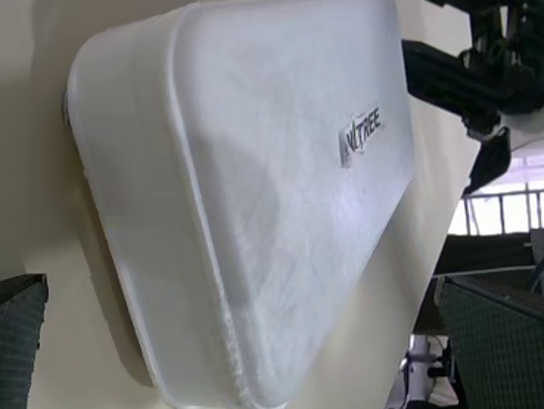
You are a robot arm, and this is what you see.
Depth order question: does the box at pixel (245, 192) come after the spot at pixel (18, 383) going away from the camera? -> Yes
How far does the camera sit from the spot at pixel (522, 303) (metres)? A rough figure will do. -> I'd estimate 0.08 m.
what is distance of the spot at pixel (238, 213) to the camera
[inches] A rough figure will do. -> 4 in, roughly.
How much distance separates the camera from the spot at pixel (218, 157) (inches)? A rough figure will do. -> Around 4 in.
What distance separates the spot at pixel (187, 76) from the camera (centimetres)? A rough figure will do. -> 9 cm from the camera.
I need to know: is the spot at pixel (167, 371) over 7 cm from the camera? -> Yes
